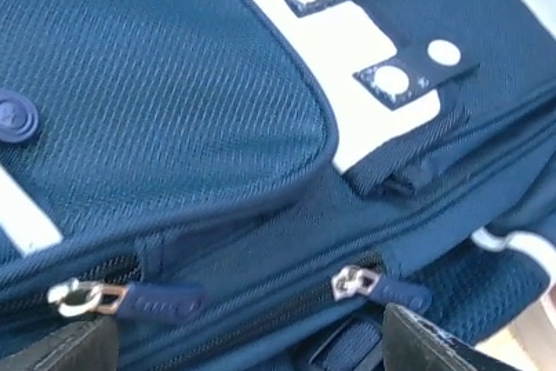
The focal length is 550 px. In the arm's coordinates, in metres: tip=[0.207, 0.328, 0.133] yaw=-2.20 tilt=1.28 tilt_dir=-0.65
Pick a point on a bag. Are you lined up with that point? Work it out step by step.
Bag: at (233, 133)
Where the gripper would land if it went straight down: (243, 342)
Error right in the image ≈ -0.004 m
Error up in the image ≈ 0.055 m
Image right, in the arm's axes = (cos(yaw), sin(yaw)) = (cos(-2.20), sin(-2.20)) = (-0.589, -0.808)
Image up, in the arm's axes = (-sin(yaw), cos(yaw)) = (0.808, -0.589)
Move = error right × image right + error up × image up = -0.004 × (-0.589, -0.808) + 0.055 × (0.808, -0.589) = (0.047, -0.029) m
Target = tip + move = (0.207, 0.328) + (0.047, -0.029) = (0.254, 0.299) m
Length of the move = √(0.047² + (-0.029)²) = 0.055 m
Lined up (within 0.02 m)? 0.055 ≥ 0.02, so no
